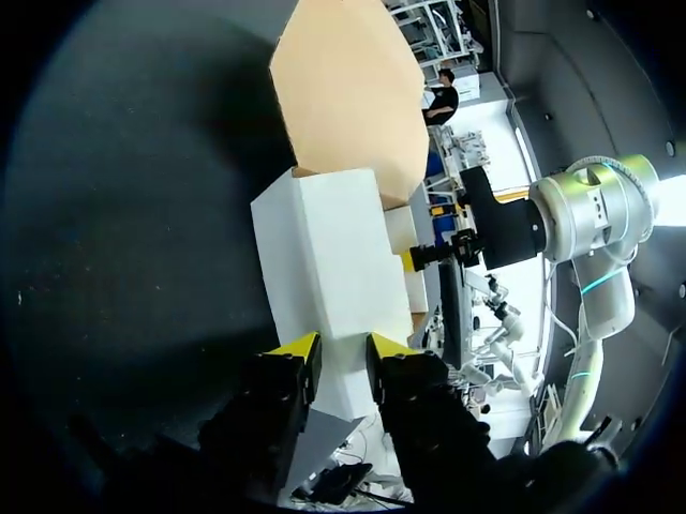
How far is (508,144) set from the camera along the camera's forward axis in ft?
11.318

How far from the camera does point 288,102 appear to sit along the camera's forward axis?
0.087 metres

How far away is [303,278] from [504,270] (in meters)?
4.751

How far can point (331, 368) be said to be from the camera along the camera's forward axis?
0.338ft

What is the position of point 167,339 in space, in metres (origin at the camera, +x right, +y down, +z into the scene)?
(-0.079, 0.040, 0.073)

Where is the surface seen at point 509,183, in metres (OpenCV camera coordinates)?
(3.348, -1.372, 3.561)

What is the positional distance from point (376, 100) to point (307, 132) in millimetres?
86

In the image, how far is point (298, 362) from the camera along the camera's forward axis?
0.076m

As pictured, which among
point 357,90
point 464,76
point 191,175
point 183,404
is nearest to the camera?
point 183,404

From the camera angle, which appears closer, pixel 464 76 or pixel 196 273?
pixel 196 273

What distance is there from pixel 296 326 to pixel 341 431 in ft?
0.430

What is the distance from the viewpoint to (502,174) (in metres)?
3.618

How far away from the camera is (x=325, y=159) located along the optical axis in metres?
0.125

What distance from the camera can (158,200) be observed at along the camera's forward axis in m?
0.078

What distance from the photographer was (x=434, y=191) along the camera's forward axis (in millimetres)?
4057

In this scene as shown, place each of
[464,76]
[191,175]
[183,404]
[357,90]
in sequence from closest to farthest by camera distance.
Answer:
1. [183,404]
2. [191,175]
3. [357,90]
4. [464,76]

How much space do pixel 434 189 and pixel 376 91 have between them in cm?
440.5

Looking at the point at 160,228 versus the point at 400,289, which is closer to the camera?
the point at 160,228

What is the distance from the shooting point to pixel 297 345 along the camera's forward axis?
92mm

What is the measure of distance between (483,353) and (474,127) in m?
4.515

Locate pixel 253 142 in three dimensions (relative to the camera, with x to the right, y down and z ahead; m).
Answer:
(-0.062, -0.074, 0.133)

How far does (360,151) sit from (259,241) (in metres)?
0.095

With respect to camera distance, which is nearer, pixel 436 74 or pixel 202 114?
pixel 202 114
